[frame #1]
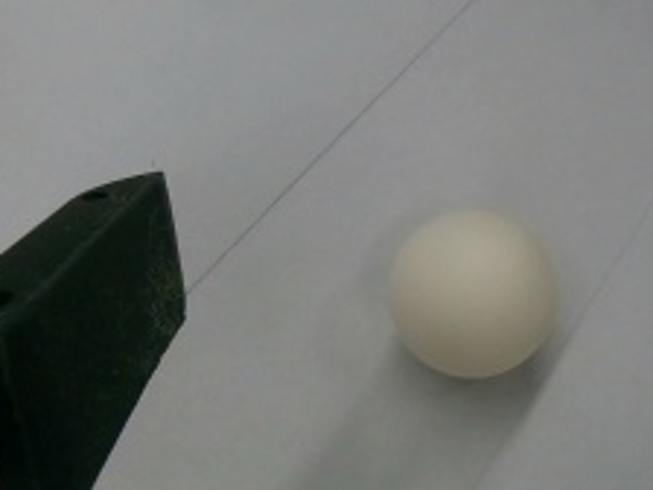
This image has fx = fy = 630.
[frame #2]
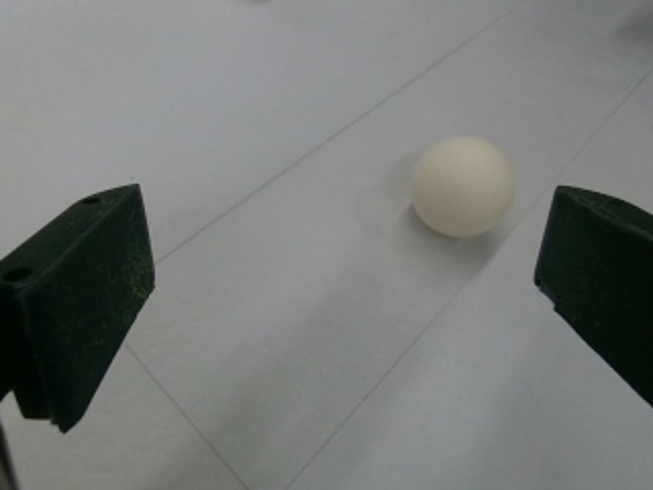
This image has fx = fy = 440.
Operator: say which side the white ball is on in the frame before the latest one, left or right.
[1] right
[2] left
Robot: 1
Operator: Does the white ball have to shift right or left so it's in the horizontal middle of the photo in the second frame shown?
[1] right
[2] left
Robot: 2
